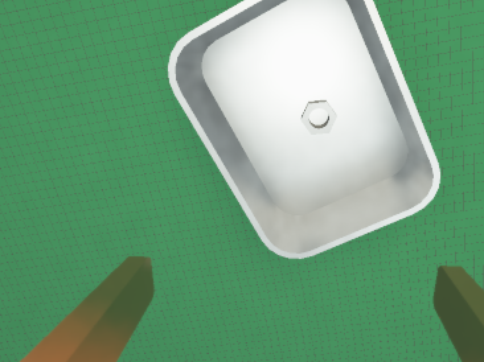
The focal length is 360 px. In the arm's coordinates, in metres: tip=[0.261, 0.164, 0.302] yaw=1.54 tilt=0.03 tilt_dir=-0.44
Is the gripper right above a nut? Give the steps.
Nut: pixel (320, 127)
Where the gripper would land: (300, 108)
Offset right in the picture ~ 0.022 m
Offset up in the picture ~ -0.017 m
Picture right, in the arm's axes = (cos(yaw), sin(yaw)) = (cos(1.54), sin(1.54)) = (0.031, 1.000)
Picture up, in the arm's axes = (-sin(yaw), cos(yaw)) = (-1.000, 0.031)
Move = offset right * picture right + offset up * picture up = 0.022 * (0.031, 1.000) + (-0.017) * (-1.000, 0.031) = (0.018, 0.021) m
New position = tip + move = (0.261, 0.164) + (0.018, 0.021) = (0.279, 0.185) m
Length of the move = sqrt(0.018**2 + 0.021**2) = 0.028 m
Lined up (within 0.02 m)? 0.028 >= 0.02, so no
